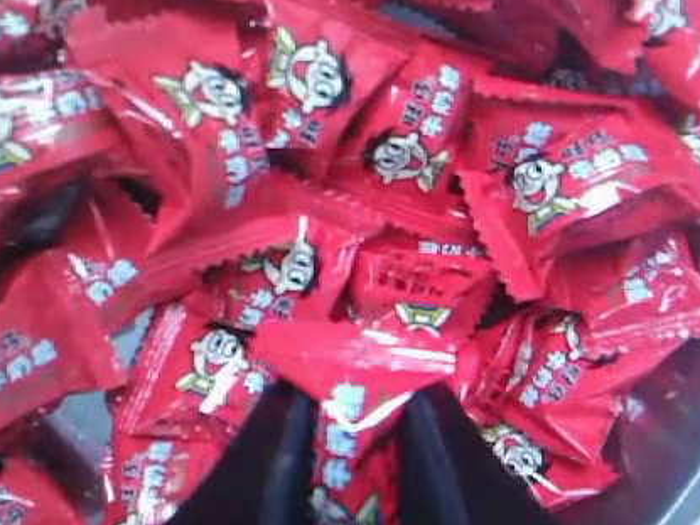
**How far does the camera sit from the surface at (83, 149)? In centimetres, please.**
~13.4 cm

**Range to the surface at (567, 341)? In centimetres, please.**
~18.0 cm

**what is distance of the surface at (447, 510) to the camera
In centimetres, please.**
~8.4 cm

